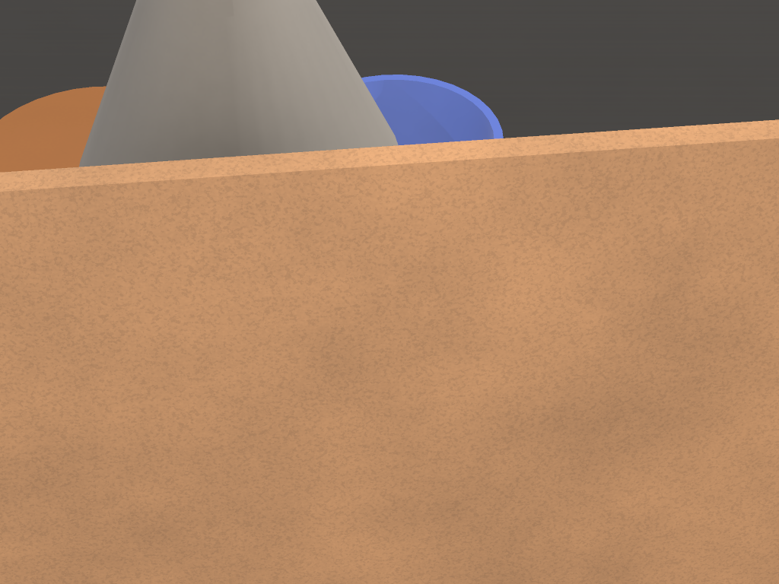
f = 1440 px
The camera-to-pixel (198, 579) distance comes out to 372 millimetres.
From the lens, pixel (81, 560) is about 362 millimetres away.
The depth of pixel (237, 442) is 337 millimetres.
